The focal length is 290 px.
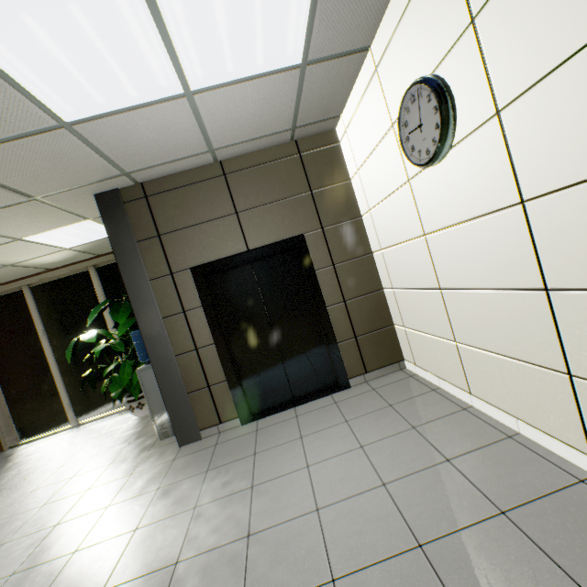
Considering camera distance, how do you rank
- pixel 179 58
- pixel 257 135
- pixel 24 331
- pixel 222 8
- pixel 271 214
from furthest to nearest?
pixel 24 331 > pixel 271 214 > pixel 257 135 > pixel 179 58 > pixel 222 8

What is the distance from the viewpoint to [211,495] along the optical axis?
2561 millimetres

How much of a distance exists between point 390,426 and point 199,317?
2495 millimetres

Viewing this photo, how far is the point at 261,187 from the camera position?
3.76 metres

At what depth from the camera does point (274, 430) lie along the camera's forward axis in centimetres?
336

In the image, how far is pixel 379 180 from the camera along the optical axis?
10.2 ft

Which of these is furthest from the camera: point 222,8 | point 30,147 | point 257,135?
point 257,135

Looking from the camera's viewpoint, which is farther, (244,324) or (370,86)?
(244,324)

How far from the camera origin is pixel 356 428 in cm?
289

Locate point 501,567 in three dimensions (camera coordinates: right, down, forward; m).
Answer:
(0.98, 1.29, 1.38)

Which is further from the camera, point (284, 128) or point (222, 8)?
point (284, 128)

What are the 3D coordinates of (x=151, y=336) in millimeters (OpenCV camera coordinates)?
(-1759, 529, 3643)

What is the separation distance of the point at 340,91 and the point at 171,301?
10.0 feet

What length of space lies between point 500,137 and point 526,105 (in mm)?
196

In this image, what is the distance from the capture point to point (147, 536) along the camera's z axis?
7.59ft

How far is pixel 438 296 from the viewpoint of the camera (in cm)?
269

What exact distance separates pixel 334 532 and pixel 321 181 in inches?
140

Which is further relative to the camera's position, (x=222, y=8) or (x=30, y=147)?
(x=30, y=147)

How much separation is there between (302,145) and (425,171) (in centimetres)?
198

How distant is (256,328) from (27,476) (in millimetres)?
4065

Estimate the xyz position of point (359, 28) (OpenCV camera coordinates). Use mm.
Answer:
(510, -2058, 2283)

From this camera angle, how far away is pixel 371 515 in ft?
6.13

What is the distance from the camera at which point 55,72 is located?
6.14 feet
